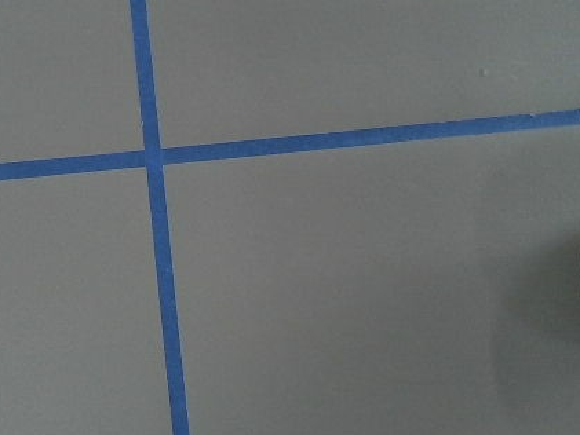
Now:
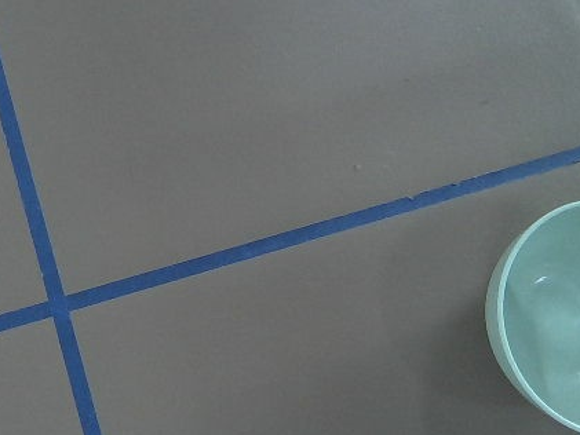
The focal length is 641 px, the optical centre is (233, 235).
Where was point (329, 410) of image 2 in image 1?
[401, 312]
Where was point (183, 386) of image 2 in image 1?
[262, 259]
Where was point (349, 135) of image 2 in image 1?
[482, 36]
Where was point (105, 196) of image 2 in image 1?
[217, 54]
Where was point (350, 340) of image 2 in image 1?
[437, 248]
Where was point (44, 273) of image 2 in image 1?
[144, 122]
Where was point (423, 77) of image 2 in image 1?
out of view
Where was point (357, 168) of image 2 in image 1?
[483, 73]
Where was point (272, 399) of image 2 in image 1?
[346, 290]
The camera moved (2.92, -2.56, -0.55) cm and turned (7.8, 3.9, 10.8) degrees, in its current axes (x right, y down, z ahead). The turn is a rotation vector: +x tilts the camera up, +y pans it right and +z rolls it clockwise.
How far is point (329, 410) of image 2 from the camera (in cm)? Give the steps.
Same point in image 1: (401, 312)
Lens distortion: small
Without the rotation = (401, 312) rotated by (-7.8, -3.9, -10.8) degrees = (378, 371)
Parallax in x = 378 - 329 = 49 px
Pixels from centre = 378 - 233 = 145 px
Depth = (focal length × move right - pixels from centre × move ahead) / parallax = (641 × 2.92 - 145 × (-0.55)) / 49 = (1871.72 - (-79.75)) / 49 = 1951.47 / 49 = 39.8 cm
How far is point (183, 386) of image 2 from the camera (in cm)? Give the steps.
Same point in image 1: (262, 259)
Lens distortion: small
Without the rotation = (262, 259) rotated by (-7.8, -3.9, -10.8) degrees = (231, 345)
Parallax in x = 231 - 183 = 48 px
Pixels from centre = 231 - 233 = -2 px
Depth = (focal length × move right - pixels from centre × move ahead) / parallax = (641 × 2.92 - (-2) × (-0.55)) / 48 = (1871.72 - 1.1) / 48 = 1870.62 / 48 = 39.0 cm
